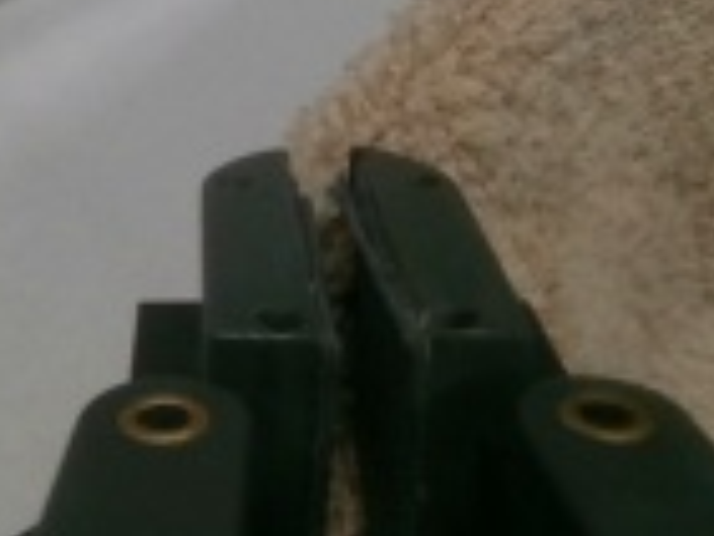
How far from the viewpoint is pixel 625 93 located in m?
0.146

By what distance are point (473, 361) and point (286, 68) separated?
0.561 ft

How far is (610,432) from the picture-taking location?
60 mm

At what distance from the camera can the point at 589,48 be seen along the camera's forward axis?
0.139 meters

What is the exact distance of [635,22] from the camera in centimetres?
14.3

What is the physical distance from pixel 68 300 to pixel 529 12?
10.5 centimetres

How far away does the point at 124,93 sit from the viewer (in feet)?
0.697

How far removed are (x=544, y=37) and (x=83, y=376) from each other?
101 millimetres

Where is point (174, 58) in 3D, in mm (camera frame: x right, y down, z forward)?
(-38, -43, 221)

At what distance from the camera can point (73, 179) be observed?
0.198m

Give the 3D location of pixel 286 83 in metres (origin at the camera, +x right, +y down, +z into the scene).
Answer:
(-0.015, -0.038, 0.226)

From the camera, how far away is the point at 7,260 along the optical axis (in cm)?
18.4

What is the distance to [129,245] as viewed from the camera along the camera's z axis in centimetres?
19.4

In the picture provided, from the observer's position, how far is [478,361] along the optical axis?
66mm

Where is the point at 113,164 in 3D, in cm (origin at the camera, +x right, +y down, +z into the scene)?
(-4.6, -1.9, 20.2)
